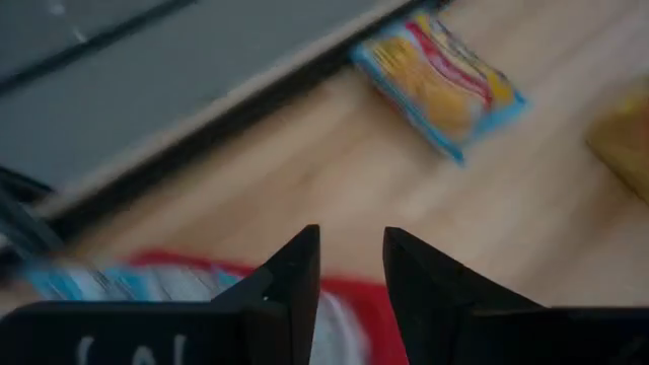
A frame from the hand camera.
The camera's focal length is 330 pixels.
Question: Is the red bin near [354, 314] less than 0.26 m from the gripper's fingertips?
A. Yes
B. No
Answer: A

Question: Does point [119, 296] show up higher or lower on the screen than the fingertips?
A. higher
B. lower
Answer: B

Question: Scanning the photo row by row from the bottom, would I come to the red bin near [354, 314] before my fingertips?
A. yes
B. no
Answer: A

